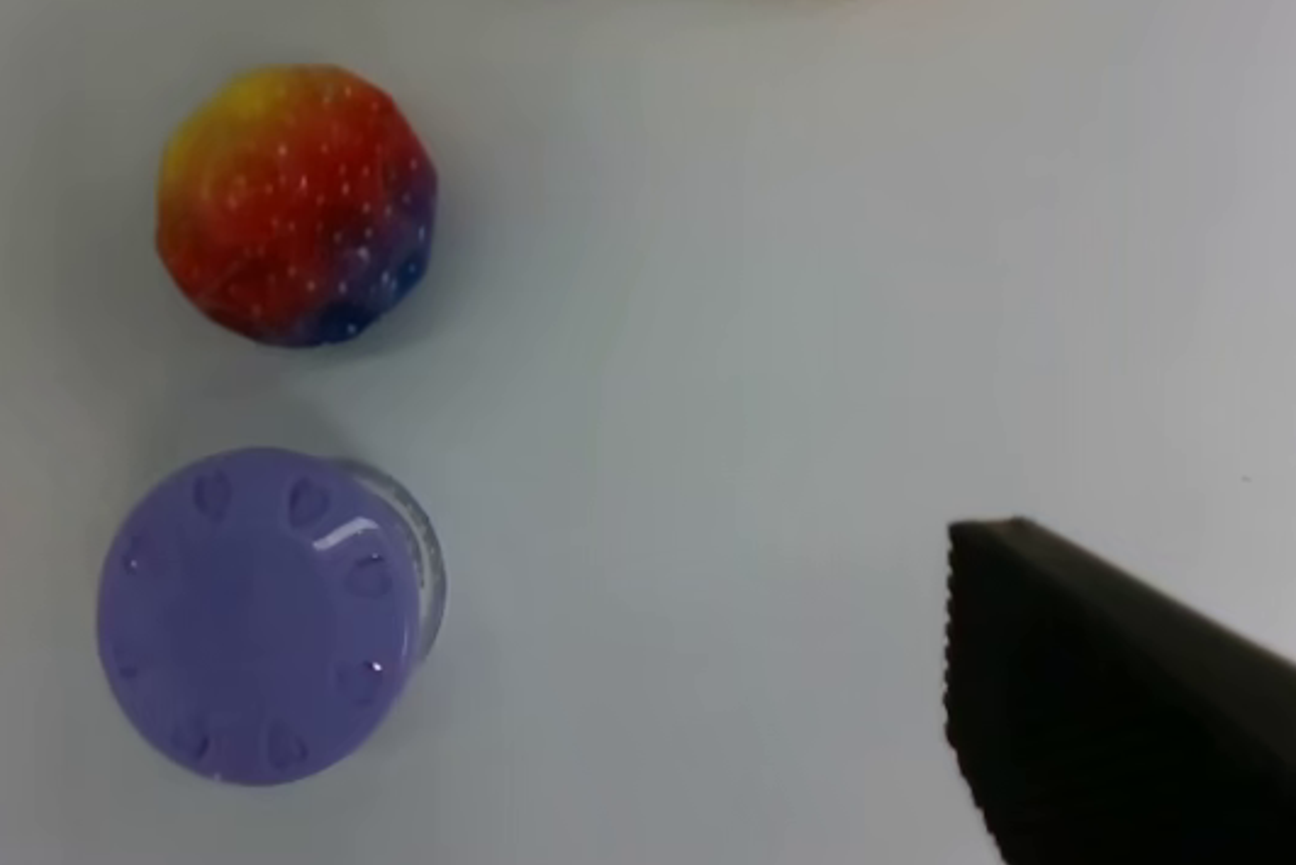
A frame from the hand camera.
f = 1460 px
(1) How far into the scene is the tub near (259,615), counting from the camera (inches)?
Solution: 13.5 in
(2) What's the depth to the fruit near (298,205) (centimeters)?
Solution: 33.6 cm
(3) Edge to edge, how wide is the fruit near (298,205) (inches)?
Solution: 2.6 in
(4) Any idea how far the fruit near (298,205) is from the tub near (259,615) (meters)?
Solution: 0.096 m
